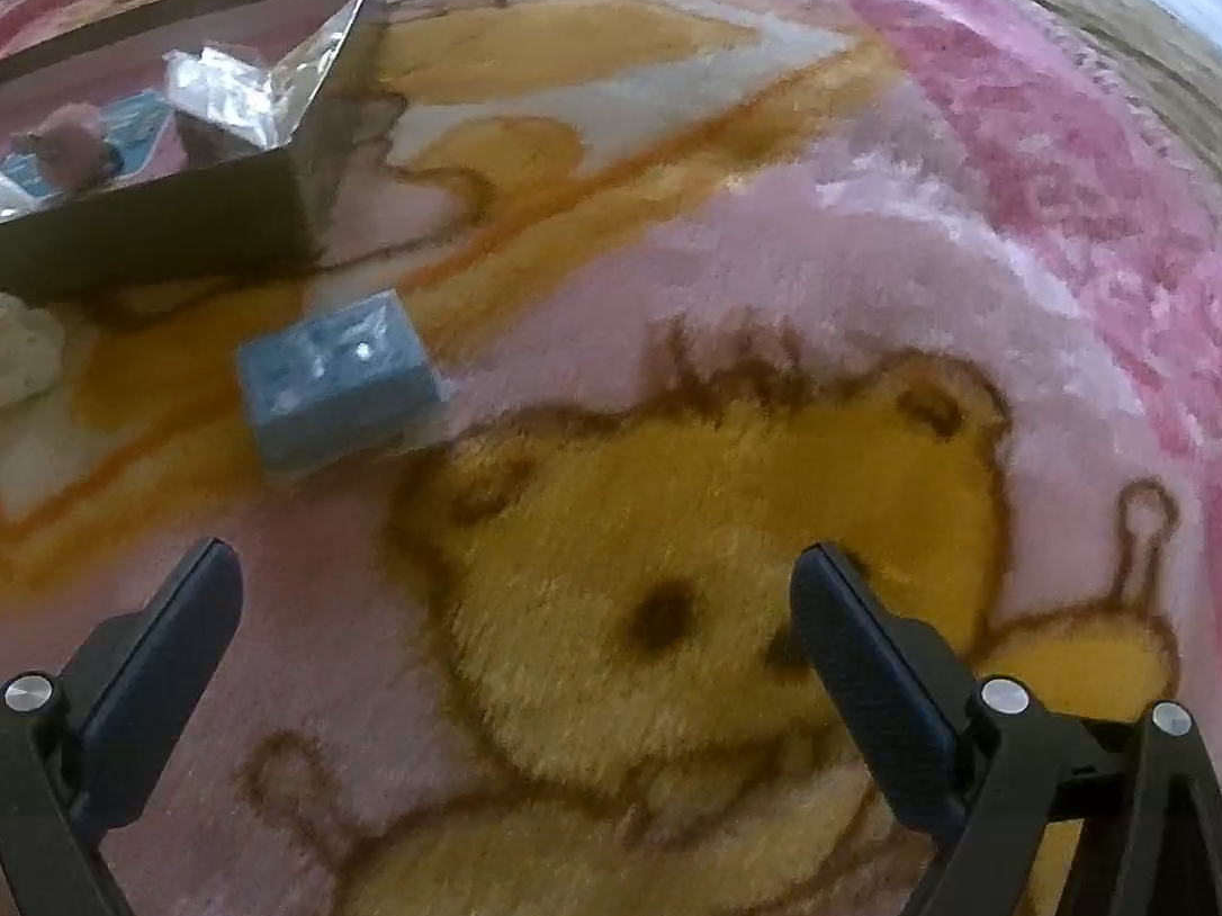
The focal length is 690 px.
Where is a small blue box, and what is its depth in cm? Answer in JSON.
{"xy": [342, 378], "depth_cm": 14.3}
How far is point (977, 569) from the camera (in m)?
0.125
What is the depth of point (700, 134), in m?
0.237
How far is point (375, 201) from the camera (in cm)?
22.5
